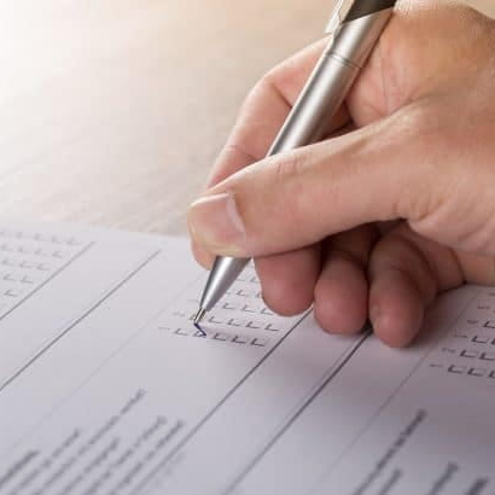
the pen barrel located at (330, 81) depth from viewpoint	0.528 m
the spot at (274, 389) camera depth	0.480 m
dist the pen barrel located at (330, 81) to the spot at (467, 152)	0.068 m
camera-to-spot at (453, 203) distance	0.478 m
